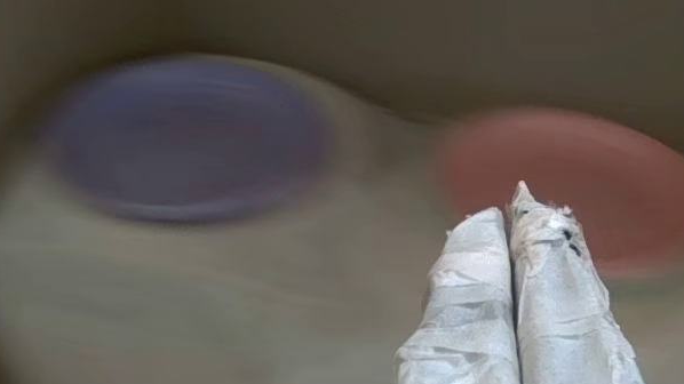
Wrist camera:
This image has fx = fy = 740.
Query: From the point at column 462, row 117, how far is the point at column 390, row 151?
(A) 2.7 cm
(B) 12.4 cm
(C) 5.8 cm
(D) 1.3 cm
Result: (B)
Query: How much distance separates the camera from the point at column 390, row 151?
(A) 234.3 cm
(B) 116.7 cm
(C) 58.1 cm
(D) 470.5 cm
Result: (C)
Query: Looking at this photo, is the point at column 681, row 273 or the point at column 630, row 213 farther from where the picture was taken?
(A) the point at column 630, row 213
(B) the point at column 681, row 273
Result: (A)
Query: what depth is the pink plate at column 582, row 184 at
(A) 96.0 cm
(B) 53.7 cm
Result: (B)
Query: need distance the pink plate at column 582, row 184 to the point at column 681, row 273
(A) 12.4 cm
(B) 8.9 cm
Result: (A)
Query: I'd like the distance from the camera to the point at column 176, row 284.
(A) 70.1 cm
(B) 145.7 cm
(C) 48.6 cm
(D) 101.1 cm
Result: (C)
